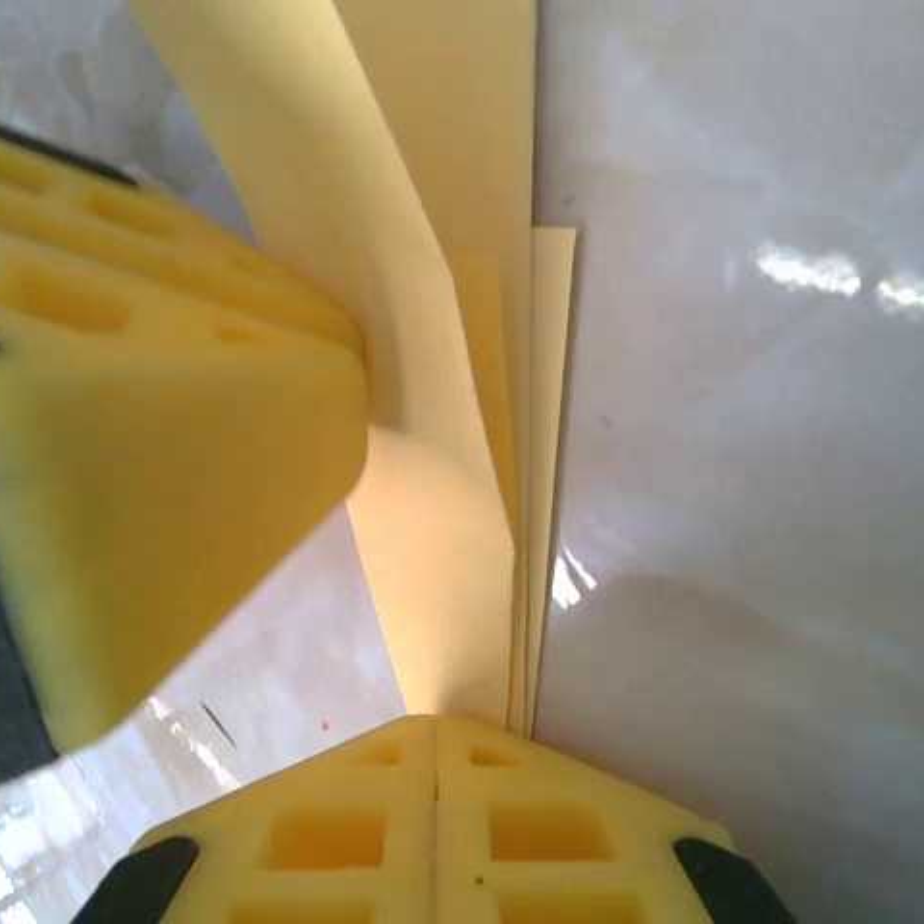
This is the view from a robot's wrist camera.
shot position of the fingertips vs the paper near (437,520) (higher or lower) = lower
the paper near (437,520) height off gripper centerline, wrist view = up: 0.031 m
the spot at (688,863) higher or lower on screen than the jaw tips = lower
